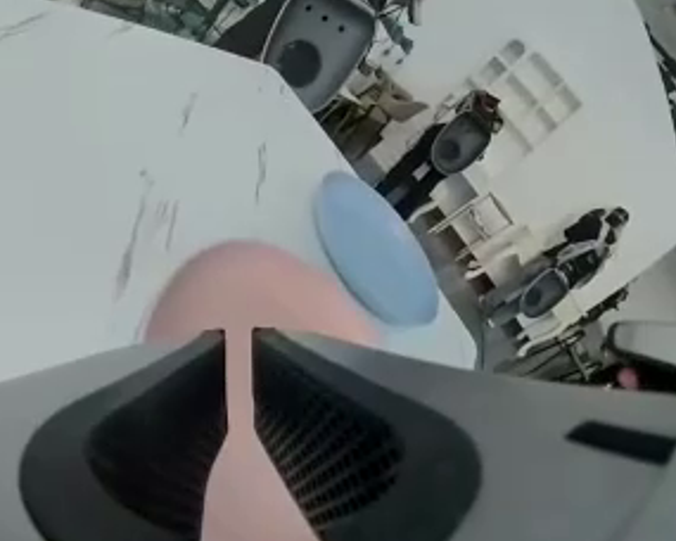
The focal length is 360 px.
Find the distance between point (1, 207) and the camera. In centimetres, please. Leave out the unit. 16.7
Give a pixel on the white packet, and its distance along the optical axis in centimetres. No white packet visible.
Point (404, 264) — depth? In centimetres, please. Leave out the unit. 63.5
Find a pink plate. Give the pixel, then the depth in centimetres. (264, 283), 30.8 cm
